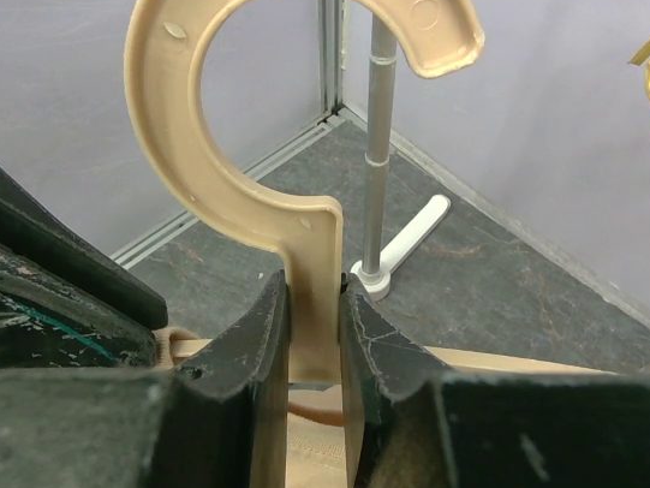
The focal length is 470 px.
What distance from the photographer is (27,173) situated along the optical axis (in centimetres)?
58.1

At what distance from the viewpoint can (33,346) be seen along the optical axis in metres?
0.129

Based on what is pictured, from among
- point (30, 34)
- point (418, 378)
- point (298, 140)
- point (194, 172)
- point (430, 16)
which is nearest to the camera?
point (418, 378)

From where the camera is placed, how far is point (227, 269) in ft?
2.284

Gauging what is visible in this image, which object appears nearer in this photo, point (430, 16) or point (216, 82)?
point (430, 16)

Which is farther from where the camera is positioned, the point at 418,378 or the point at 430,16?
the point at 430,16

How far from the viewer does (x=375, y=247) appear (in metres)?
0.586

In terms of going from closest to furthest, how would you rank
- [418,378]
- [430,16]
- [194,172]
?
1. [418,378]
2. [430,16]
3. [194,172]

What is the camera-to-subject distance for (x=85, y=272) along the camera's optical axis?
0.133 m

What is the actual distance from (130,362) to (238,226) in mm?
55

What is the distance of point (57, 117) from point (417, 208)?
0.521 metres

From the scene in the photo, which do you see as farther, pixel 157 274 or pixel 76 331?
pixel 157 274

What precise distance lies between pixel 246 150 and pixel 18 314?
74.4cm

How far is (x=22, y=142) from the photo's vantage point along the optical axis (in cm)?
55.4

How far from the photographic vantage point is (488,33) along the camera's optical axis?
569mm

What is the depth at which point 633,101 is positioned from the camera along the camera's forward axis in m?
0.485

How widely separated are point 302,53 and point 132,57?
29.42 inches

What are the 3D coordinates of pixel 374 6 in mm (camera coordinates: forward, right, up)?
(94, 10, 48)

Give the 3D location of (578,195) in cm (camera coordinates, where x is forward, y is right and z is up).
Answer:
(60.3, 32.8, 6.3)

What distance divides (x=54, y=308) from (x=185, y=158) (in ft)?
0.181

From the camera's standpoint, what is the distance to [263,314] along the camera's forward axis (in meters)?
0.108

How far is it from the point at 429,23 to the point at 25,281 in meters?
0.115

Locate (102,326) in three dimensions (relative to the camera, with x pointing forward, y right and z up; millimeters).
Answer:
(131, -62, -23)
